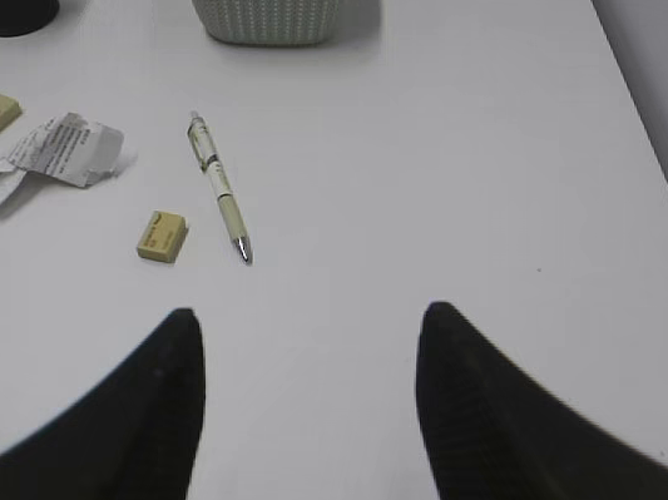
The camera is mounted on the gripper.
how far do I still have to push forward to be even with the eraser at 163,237 About 263 millimeters, forward only.
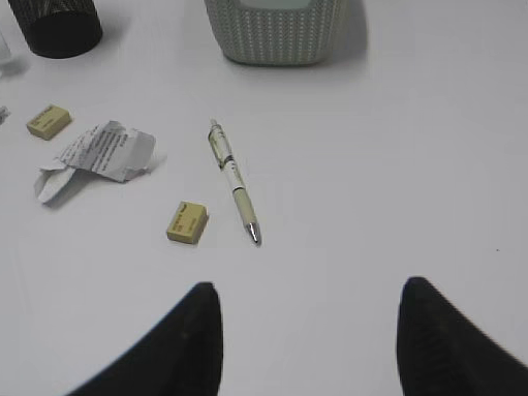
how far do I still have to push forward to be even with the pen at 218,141 About 350 millimeters, forward only.
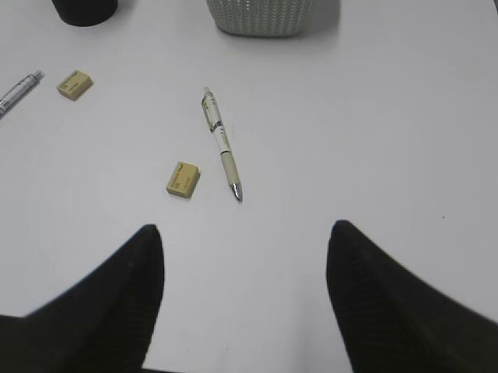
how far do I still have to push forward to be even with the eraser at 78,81 About 340 millimeters, forward only.
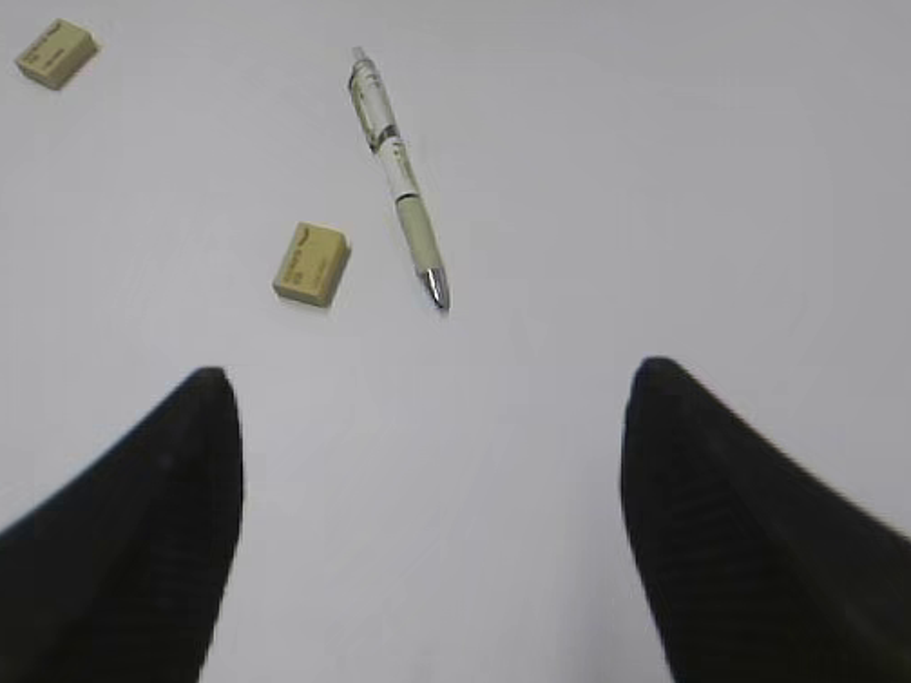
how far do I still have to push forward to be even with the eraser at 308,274 About 232 millimeters, forward only.
